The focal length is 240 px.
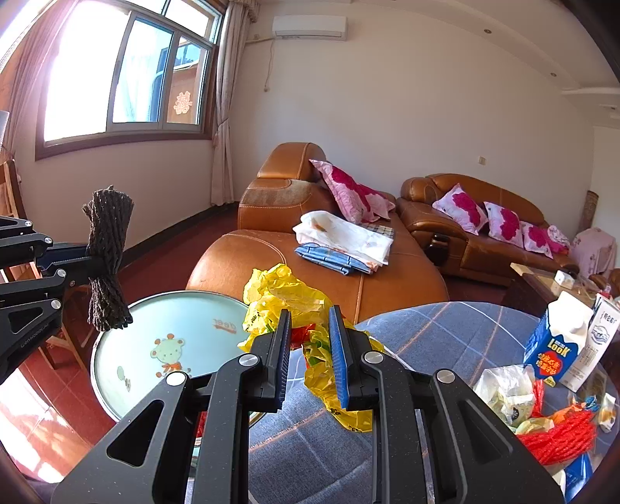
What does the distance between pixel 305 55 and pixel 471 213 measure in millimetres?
2350

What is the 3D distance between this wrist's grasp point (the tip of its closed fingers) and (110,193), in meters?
0.179

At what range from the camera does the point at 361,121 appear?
2.179 metres

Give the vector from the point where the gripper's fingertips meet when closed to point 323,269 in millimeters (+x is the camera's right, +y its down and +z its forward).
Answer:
(58, 16, 722)

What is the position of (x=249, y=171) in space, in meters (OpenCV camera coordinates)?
(-0.647, -0.941, 2.543)

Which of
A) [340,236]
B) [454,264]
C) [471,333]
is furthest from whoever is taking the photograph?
[454,264]

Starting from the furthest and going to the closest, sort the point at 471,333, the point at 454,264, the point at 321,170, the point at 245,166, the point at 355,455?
the point at 245,166 → the point at 454,264 → the point at 321,170 → the point at 471,333 → the point at 355,455

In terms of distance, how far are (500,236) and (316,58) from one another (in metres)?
2.598

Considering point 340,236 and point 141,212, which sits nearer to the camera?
point 340,236

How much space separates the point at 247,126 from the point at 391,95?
161.4 cm

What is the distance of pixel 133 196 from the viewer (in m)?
1.349

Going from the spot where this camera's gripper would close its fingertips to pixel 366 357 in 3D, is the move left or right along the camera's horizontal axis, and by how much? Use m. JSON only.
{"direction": "right", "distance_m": 0.019}

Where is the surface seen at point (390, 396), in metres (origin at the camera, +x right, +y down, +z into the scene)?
(0.023, 0.039, 0.055)

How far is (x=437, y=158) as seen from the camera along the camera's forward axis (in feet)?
7.112

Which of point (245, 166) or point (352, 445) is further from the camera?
point (245, 166)

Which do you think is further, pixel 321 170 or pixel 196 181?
pixel 196 181

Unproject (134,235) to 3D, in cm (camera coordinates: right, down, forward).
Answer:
(-127.6, -14.3, 143.7)

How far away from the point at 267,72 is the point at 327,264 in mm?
2455

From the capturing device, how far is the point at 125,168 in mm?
1197

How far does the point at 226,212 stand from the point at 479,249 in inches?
100.57

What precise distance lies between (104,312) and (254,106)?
9.016ft

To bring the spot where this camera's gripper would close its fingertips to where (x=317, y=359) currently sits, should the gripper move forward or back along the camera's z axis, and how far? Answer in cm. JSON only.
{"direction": "back", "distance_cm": 1.8}

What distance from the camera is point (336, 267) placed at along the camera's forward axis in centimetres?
84.6

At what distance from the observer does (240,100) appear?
2.237 m

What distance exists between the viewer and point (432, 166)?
7.266 ft

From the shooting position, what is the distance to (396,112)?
2.069 m

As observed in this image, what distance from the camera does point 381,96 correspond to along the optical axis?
2031 mm
